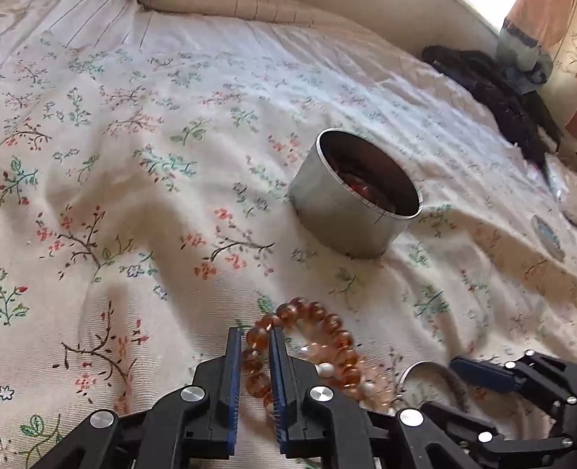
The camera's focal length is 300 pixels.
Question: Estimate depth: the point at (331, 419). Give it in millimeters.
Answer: 64 mm

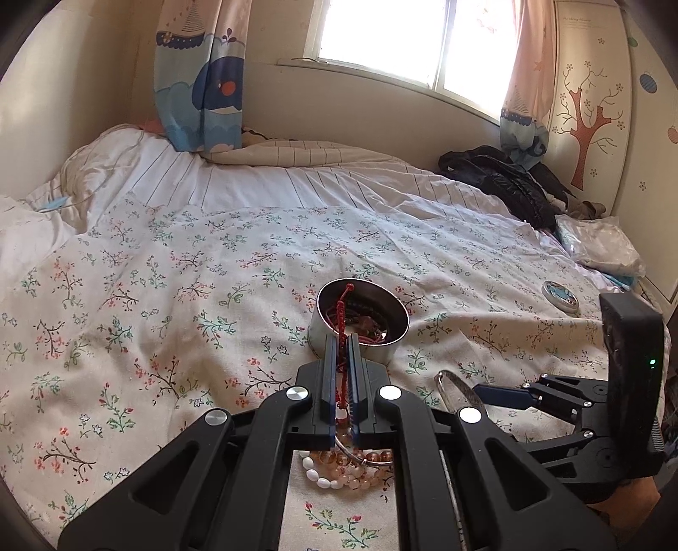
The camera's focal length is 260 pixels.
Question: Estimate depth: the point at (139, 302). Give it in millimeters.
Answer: 245 mm

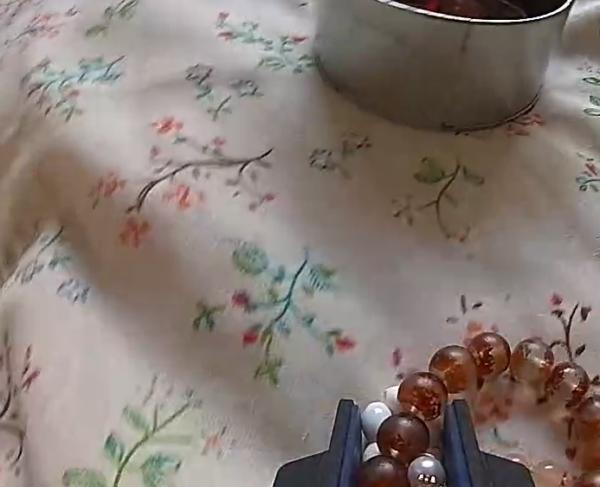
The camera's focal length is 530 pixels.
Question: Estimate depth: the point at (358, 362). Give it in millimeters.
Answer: 130 mm

